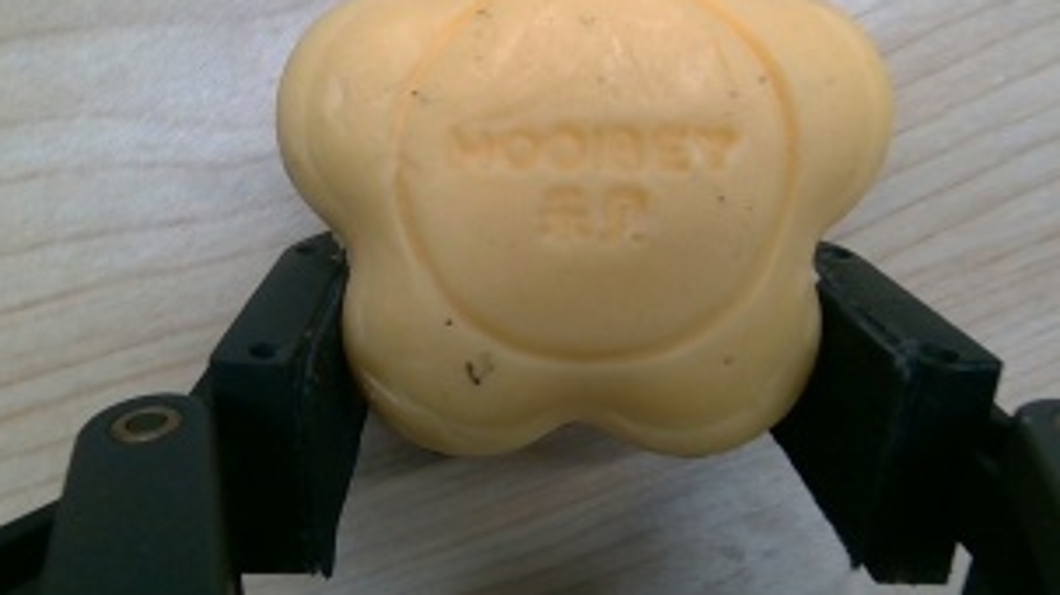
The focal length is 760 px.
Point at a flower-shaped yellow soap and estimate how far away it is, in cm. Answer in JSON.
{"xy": [585, 117], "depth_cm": 6.2}
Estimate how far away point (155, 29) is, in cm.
10.8
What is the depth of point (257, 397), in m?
0.068
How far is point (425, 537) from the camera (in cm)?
11.3
